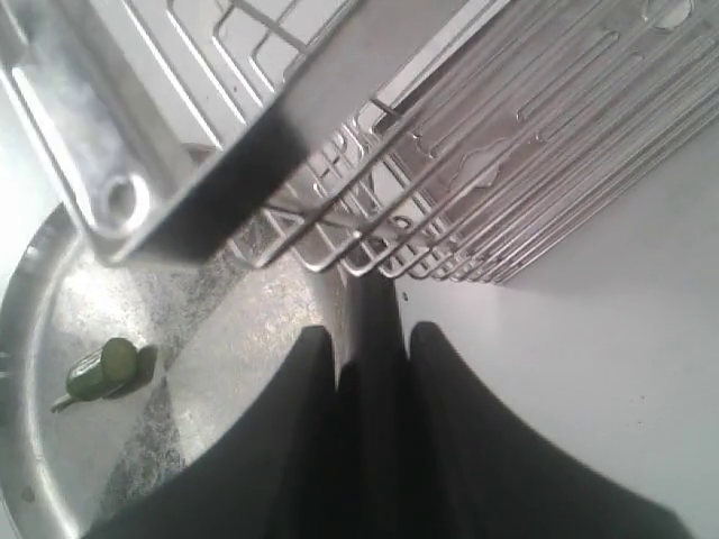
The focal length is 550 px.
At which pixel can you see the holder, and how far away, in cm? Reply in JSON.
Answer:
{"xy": [538, 147], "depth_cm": 25.6}

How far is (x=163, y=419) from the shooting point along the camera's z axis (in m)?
0.327

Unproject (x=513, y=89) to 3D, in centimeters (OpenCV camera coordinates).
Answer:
(7.4, -7.6, 26.6)

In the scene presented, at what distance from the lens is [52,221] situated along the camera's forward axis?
0.377 m

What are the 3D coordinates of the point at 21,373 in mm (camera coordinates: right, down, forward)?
(-225, 84, 375)

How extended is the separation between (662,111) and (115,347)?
1.029 feet

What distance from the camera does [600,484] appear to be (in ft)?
0.204

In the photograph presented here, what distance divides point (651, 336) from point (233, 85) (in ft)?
0.891

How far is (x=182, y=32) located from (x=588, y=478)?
379 millimetres

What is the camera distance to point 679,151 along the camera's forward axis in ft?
0.792

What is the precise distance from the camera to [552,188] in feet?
0.829

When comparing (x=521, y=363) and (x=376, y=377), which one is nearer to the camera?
(x=376, y=377)

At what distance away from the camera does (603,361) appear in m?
0.239

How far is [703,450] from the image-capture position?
22.0 centimetres

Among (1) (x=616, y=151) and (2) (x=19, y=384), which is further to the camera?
(2) (x=19, y=384)

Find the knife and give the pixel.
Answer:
(375, 310)

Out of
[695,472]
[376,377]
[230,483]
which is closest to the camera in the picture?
[230,483]

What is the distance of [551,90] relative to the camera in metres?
0.258

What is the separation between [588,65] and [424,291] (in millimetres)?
129
